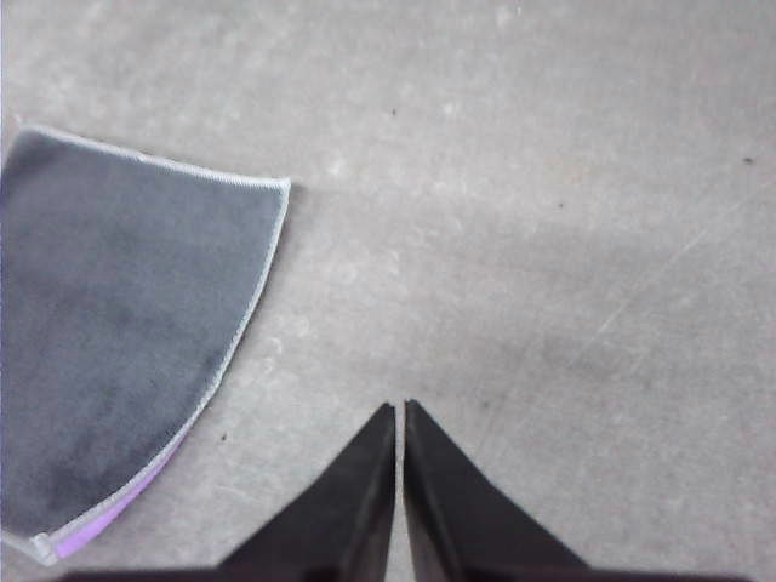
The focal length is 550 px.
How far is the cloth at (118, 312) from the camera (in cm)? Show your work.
Physical size: about 25.7 cm
Edges: (67, 555), (151, 158)
Size in pixels = sqrt((151 - 67)^2 + (555 - 158)^2) = 406 px
Distance from the camera = focal length * physical size / size in pixels = 550 * 25.7 / 406 = 34.8 cm
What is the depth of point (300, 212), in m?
0.361
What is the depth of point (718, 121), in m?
0.346
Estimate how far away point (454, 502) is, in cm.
8.1
